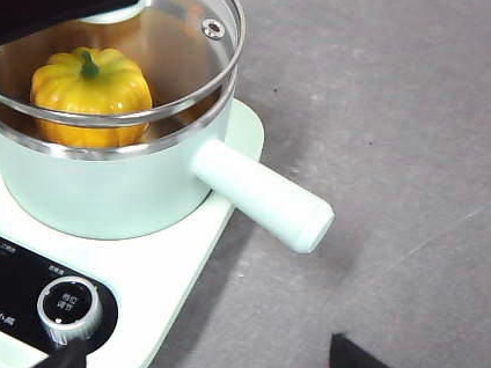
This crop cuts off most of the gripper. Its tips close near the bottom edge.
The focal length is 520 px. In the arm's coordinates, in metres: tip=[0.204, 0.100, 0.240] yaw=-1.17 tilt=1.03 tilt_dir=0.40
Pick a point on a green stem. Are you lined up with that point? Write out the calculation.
Green stem: at (89, 68)
Going straight down, the gripper lands: below the image
Gap right in the image ≈ -0.078 m
Gap up in the image ≈ 0.238 m
Image right, in the arm's axes = (cos(yaw), sin(yaw)) = (cos(-1.17), sin(-1.17)) = (0.390, -0.921)
Image up, in the arm's axes = (-sin(yaw), cos(yaw)) = (0.921, 0.390)
Move = gap right × image right + gap up × image up = -0.078 × (0.390, -0.921) + 0.238 × (0.921, 0.390) = (0.189, 0.165) m
Goal = tip + move = (0.204, 0.100) + (0.189, 0.165) = (0.393, 0.265) m
Length of the move = √(0.189² + 0.165²) = 0.251 m
Lined up (within 0.02 m)? 0.251 ≥ 0.02, so no
